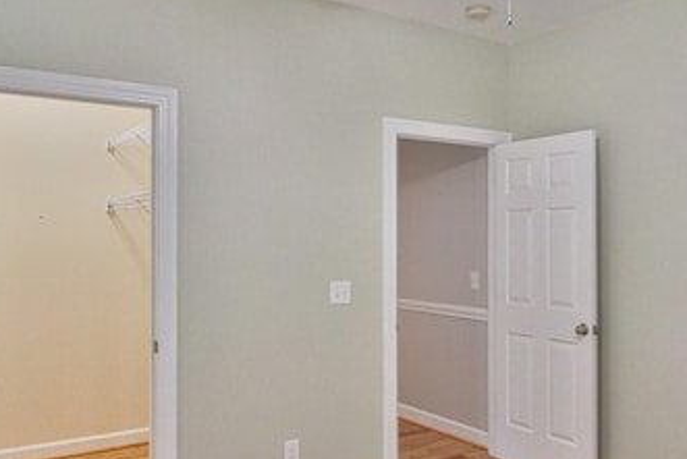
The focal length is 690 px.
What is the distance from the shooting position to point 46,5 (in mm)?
3021

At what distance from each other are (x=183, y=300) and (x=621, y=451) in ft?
7.71

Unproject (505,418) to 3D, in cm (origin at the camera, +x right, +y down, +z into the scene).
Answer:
(99, 115, 408)

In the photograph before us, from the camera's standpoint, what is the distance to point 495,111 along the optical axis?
13.7 feet

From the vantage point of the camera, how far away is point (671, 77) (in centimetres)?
322

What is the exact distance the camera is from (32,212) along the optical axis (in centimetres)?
457

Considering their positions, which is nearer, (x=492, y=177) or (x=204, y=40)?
(x=204, y=40)

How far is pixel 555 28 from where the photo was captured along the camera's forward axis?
3.84 m

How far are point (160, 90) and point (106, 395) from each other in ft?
7.77

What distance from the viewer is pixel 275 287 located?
351 cm

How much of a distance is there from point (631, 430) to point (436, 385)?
5.69 ft

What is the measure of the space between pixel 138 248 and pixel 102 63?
1962mm

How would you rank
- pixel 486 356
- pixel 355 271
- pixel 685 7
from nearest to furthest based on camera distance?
pixel 685 7, pixel 355 271, pixel 486 356

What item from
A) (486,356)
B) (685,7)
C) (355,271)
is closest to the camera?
(685,7)

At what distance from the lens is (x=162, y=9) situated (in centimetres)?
324

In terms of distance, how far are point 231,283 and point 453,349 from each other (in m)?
1.98

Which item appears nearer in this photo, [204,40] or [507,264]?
[204,40]

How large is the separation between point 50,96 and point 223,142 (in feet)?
2.36

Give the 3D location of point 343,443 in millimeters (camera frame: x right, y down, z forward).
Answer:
(16, 1123, 3680)

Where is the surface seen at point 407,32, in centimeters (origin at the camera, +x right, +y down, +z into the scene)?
(37, -111, 385)

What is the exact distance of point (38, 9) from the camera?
3.01 metres

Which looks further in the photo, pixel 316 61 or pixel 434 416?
pixel 434 416

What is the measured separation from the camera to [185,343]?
10.8ft
